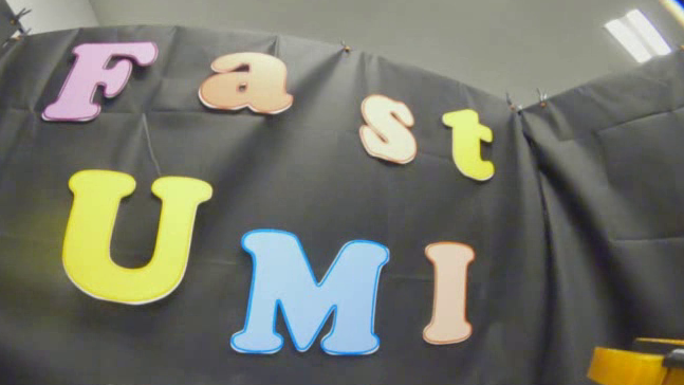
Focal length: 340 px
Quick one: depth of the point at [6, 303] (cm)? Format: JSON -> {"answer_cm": 42.1}
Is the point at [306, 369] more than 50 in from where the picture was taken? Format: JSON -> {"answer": false}
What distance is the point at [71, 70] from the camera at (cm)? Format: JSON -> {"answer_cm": 71.4}
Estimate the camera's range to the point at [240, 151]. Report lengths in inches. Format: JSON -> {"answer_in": 31.3}
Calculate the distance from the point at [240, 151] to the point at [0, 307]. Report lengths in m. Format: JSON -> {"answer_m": 0.728}
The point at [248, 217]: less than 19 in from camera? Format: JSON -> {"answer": false}
